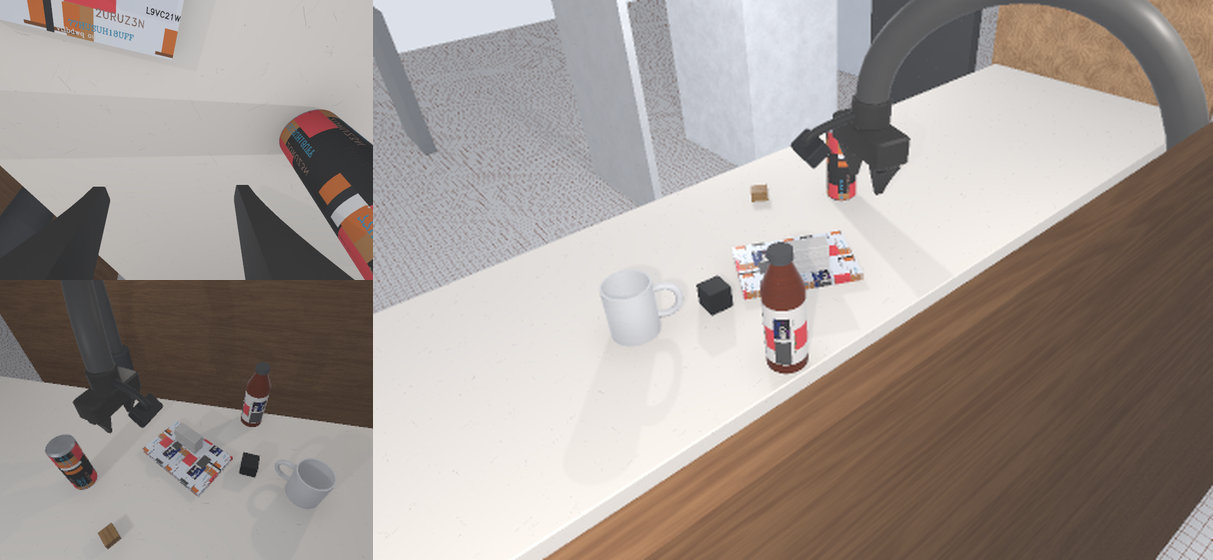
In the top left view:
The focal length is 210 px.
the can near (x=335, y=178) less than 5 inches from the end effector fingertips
Yes.
